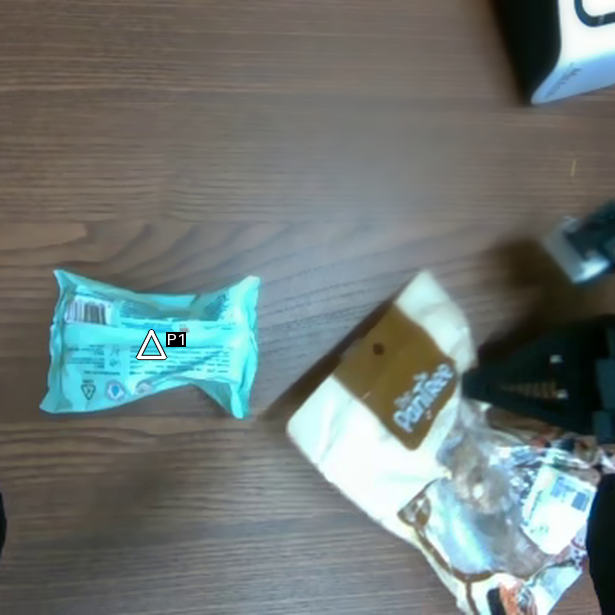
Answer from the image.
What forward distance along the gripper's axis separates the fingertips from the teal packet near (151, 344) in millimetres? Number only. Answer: 207
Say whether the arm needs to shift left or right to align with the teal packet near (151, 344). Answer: left
